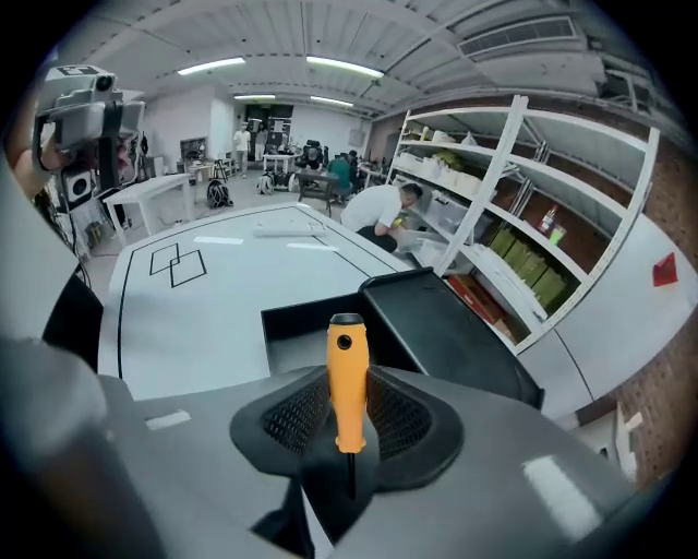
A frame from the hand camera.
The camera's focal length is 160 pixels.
> depth from camera for the screwdriver
Roughly is fine.
0.09 m
